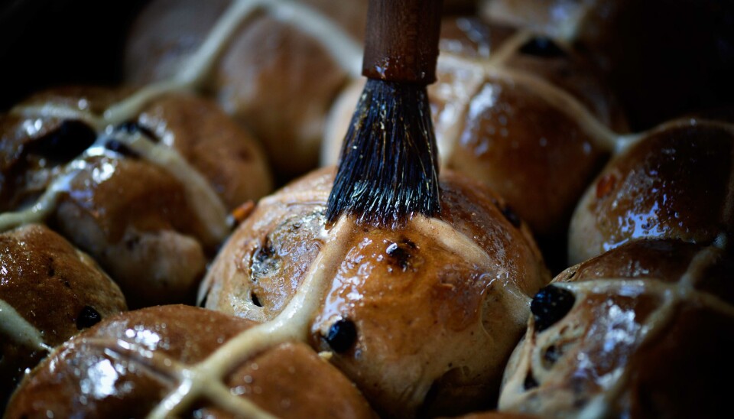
the point at (673, 77) range from camera (metres) = 0.288
estimated depth of the brush bristle at pixel (388, 158) (metres) = 0.211
proximity winner the point at (67, 30) vs the point at (666, 151) = point at (666, 151)
the brush bristle at pixel (388, 158)–the point at (67, 30) distance (metres) = 0.147
the point at (454, 323) z distance from camera (metres) = 0.197
Euclidean distance the point at (454, 323) to the point at (666, 151) (metres) = 0.079
